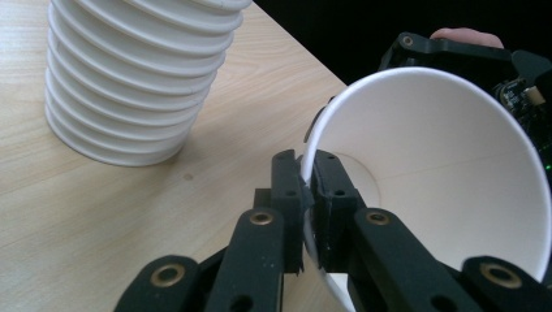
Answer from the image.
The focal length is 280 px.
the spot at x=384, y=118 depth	136 mm
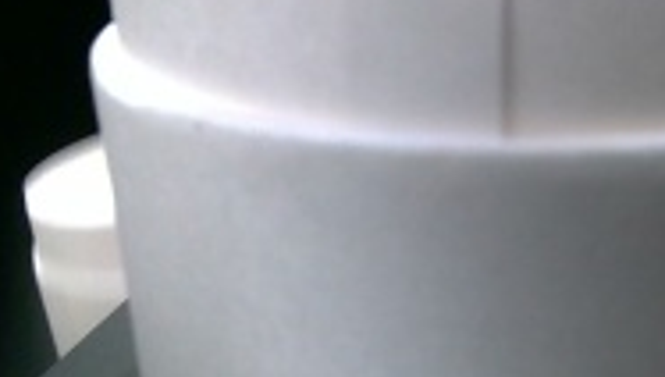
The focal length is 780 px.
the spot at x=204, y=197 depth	52 mm
